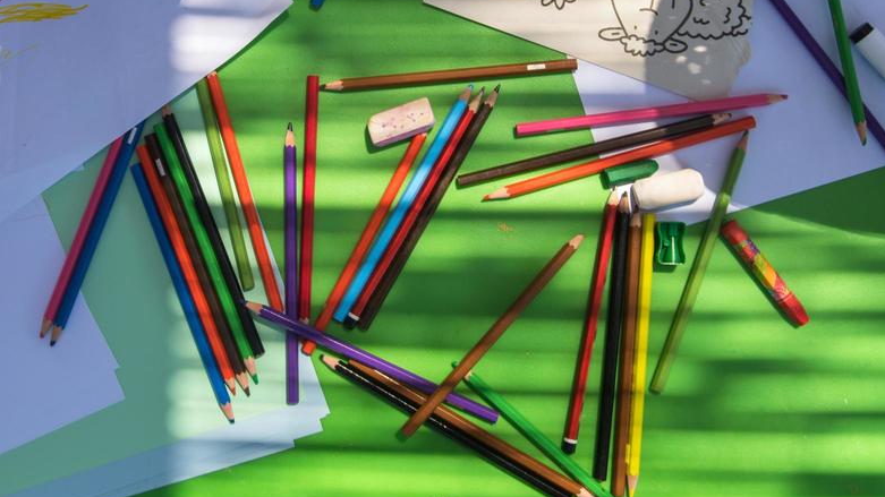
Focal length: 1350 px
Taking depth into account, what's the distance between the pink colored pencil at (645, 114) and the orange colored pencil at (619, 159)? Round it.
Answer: About 3 centimeters.
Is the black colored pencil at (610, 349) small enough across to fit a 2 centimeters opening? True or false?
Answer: True.
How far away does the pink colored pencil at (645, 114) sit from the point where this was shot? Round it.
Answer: About 84 centimeters.
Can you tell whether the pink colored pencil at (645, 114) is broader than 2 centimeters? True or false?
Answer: False.
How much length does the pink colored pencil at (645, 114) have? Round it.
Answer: About 17 centimeters.
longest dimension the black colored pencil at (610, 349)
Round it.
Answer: About 16 centimeters.
